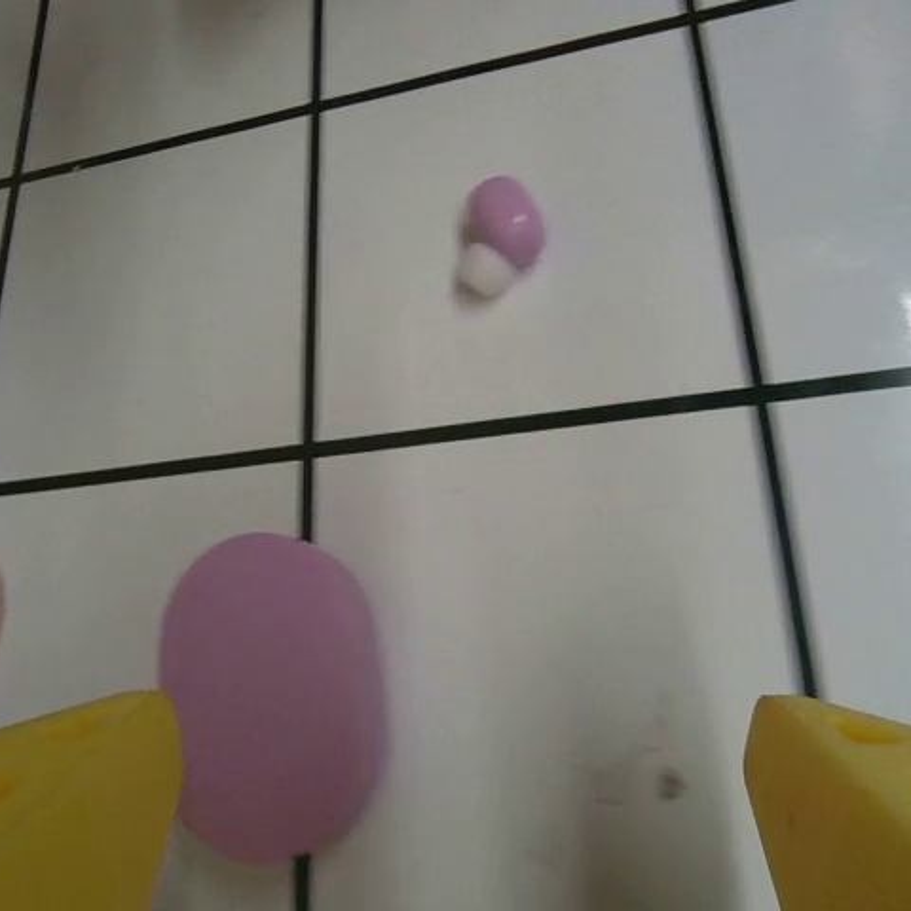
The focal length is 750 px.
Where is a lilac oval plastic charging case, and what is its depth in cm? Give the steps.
Position in the image: (272, 678)
Edge pixels: (251, 534), (297, 855)
Size in pixels = √((297 - 251)² + (855 - 534)²) = 324 px
Physical size ≈ 6.2 cm
Depth = focal length × physical size / size in pixels = 750 × 6.2 / 324 = 14.4 cm
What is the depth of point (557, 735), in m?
0.145
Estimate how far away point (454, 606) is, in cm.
15.7
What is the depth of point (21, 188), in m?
0.227
